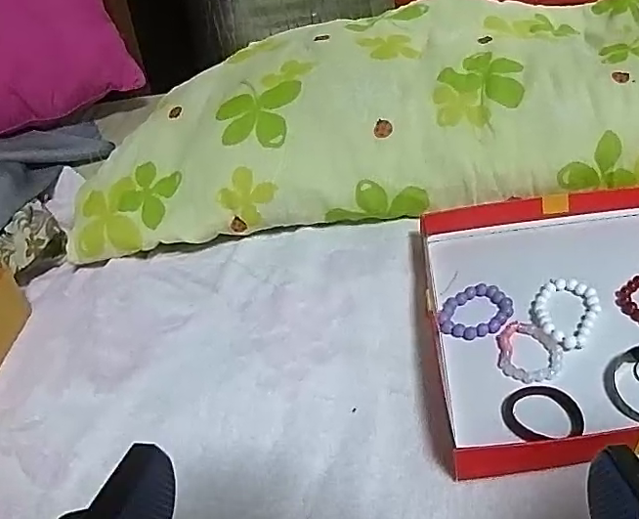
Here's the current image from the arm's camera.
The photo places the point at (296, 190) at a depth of 589 millimeters.
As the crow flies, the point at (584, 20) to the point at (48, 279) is 784 millimeters.
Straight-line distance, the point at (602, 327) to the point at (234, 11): 974 millimeters.
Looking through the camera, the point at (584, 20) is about 745 millimeters away.
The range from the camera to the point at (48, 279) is 650 millimeters.
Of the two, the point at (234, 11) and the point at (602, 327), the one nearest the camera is the point at (602, 327).
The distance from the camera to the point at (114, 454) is 408 millimeters.
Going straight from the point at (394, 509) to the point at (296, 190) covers 343 millimeters.
